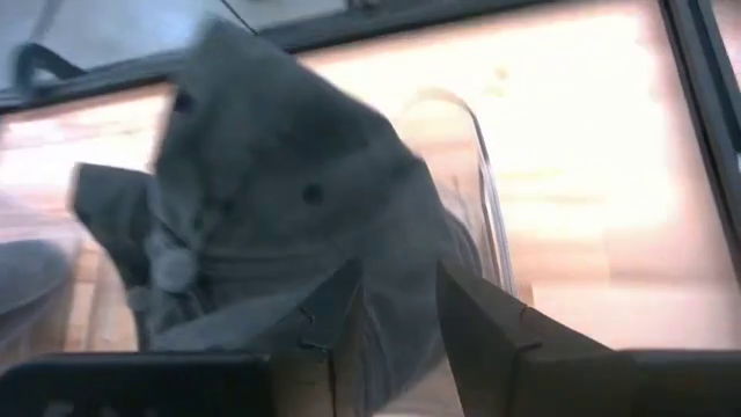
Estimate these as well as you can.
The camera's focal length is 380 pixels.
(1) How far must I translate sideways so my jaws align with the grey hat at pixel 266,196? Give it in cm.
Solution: 6.4 cm to the left.
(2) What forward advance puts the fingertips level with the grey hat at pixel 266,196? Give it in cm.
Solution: Approx. 9.1 cm.
